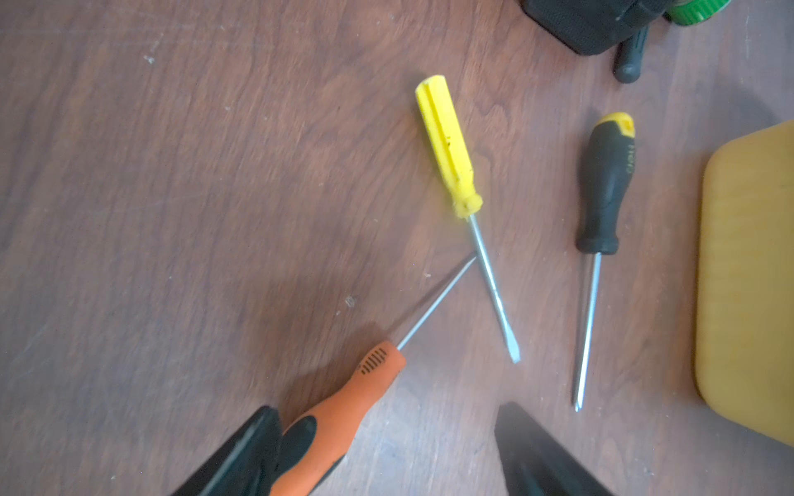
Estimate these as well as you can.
### To swap the places of the yellow-handled screwdriver at [449, 144] and the black-handled screwdriver at [605, 185], which way in the image must the yellow-handled screwdriver at [449, 144] move, right or left?
right

### Suppose the planner flips the frame vertically. Which side, right or left, holds the black-handled screwdriver at [605, 185]?
right

